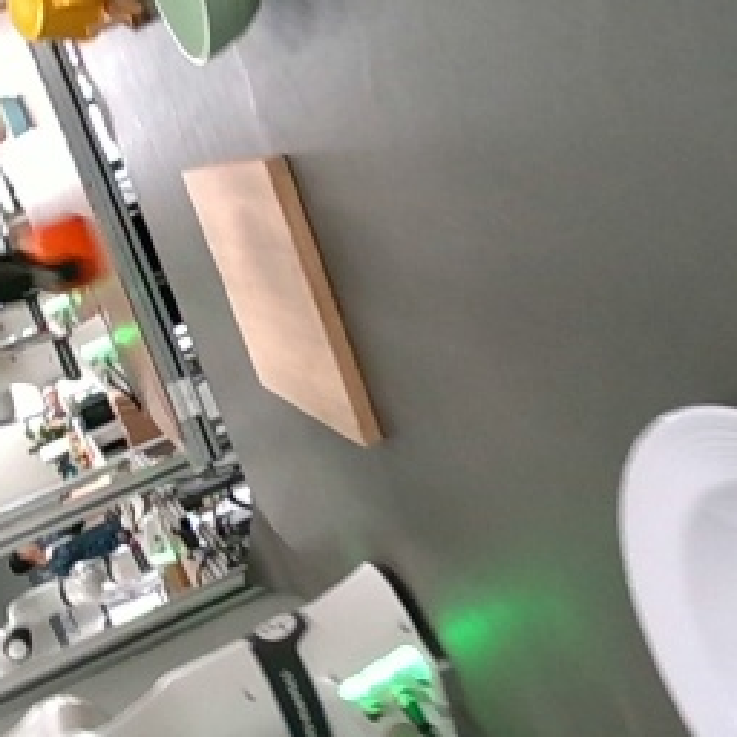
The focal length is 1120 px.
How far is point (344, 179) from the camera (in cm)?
72.1
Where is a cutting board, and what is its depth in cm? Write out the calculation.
Position in the image: (251, 205)
Opposite edges: (233, 162), (327, 425)
Apparent size = sqrt((327 - 233)^2 + (425 - 162)^2) = 279 px
Real size: about 23.7 cm
Distance from the camera = focal length * real size / apparent size = 1120 * 23.7 / 279 = 95.1 cm
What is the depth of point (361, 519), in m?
1.065
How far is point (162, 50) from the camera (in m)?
1.041
